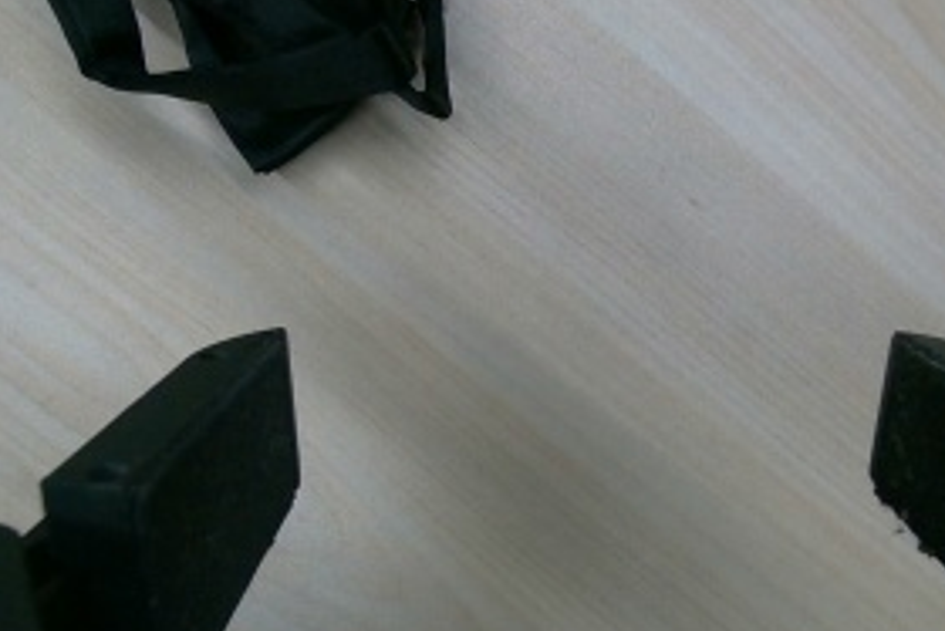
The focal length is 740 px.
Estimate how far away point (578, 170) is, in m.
0.17
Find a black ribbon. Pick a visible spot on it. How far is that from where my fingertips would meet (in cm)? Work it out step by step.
Where the fingertips would meet: at (580, 366), depth: about 11.2 cm
Black ribbon: at (291, 11), depth: about 14.9 cm
Ahead = object depth - fingertip depth = 14.9 - 11.2 = 3.7 cm
Right of the fingertips: about -5.6 cm
Down from the fingertips: about -7.0 cm
Total distance = sqrt(ahead^2 + right^2 + down^2) = sqrt(3.7^2 + (-5.6)^2 + (-7.0)^2) = 9.7 cm
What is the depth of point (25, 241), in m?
0.15
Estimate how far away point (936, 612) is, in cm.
17.1
